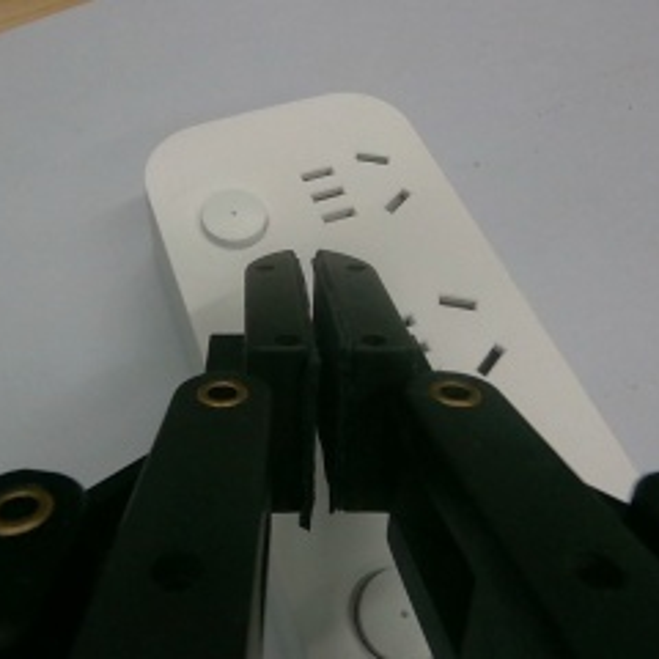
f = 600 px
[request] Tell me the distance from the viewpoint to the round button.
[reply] approx. 0.130 m
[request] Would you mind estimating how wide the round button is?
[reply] approx. 0.014 m
